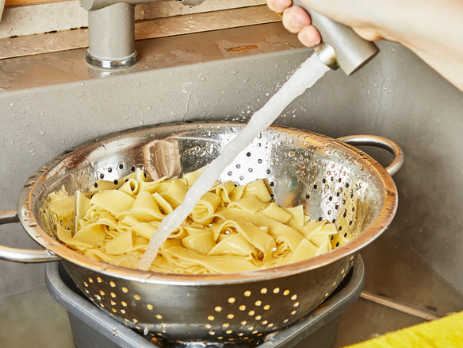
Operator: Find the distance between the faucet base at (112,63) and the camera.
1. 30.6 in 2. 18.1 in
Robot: 1
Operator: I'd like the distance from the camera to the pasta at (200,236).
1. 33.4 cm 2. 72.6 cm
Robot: 2
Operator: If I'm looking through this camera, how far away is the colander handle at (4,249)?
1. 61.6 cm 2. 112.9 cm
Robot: 1
